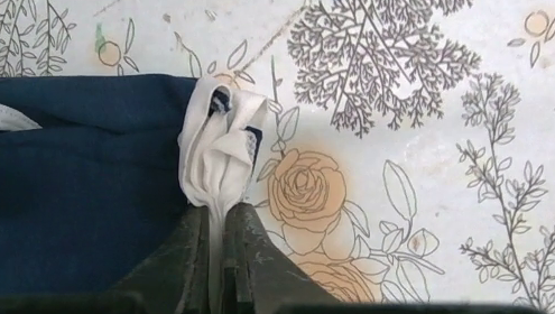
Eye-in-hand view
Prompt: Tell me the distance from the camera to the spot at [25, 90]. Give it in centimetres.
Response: 15.1 cm

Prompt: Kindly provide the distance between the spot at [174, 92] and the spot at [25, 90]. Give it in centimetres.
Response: 4.9 cm

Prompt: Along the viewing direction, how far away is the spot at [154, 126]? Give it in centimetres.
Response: 15.6 cm

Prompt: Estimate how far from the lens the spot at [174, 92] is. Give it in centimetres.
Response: 15.6 cm

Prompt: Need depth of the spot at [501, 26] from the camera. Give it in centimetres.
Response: 16.0 cm

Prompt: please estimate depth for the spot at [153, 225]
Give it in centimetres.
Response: 15.7 cm

